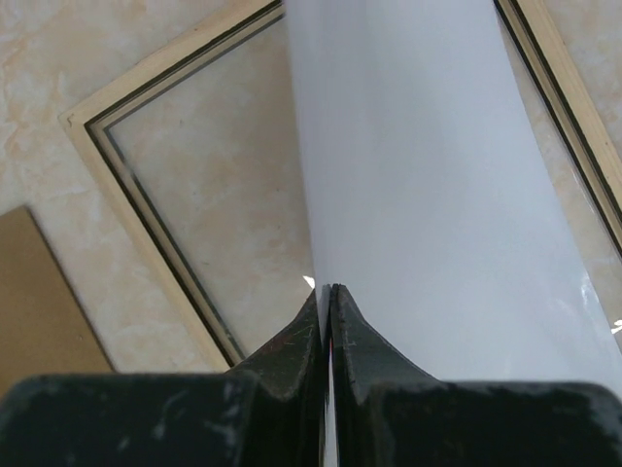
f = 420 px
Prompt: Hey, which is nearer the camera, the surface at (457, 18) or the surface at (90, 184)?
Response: the surface at (457, 18)

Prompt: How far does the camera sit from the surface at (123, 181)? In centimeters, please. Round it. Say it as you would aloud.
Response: thirty-four centimetres

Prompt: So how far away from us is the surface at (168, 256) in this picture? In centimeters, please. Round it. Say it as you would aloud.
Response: thirty-four centimetres

